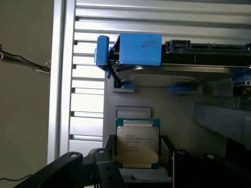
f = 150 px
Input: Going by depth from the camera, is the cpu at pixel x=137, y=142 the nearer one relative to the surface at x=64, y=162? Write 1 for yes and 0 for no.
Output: 0
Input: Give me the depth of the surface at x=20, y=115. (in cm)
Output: 100.4 centimetres.
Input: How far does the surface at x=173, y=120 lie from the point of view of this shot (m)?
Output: 0.239 metres.
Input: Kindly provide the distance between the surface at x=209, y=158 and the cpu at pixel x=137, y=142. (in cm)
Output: 6.0 centimetres.
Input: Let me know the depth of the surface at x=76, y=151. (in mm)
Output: 250 millimetres.
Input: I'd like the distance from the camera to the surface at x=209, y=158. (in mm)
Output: 92 millimetres.
